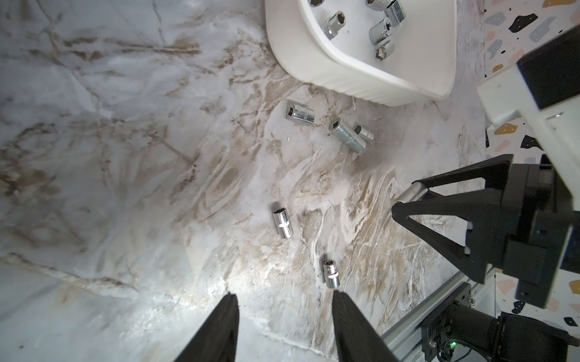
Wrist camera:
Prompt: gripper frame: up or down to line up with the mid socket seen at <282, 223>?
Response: In the gripper's frame, the vertical direction toward the mid socket seen at <282, 223> is down.

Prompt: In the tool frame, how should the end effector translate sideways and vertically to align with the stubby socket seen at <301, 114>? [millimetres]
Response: The sideways and vertical offset from the gripper's axis to the stubby socket seen at <301, 114> is 14 mm right and 59 mm up.

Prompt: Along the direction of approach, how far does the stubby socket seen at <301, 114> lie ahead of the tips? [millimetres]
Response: I'd say 142 mm.

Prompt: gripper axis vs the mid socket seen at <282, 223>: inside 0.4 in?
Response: No

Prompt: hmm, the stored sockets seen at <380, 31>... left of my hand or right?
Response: The answer is right.

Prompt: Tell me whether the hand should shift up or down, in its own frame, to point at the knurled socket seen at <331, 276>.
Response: It's down.

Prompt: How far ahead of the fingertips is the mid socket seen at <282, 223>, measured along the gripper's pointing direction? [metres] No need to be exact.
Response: Approx. 0.09 m.

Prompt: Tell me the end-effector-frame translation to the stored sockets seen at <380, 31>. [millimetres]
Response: The gripper should go 114 mm right, 135 mm up and 239 mm forward.

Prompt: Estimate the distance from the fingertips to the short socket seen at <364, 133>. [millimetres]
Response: Around 206 mm, I'd say.

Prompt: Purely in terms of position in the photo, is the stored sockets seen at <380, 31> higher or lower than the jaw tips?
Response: In the photo, the stored sockets seen at <380, 31> appears higher than the jaw tips.

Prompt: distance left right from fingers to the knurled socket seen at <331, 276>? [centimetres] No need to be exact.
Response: Something like 5 cm right.

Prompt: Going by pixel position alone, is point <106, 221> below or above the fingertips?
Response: Point <106, 221> appears above the fingertips in the 2D image.

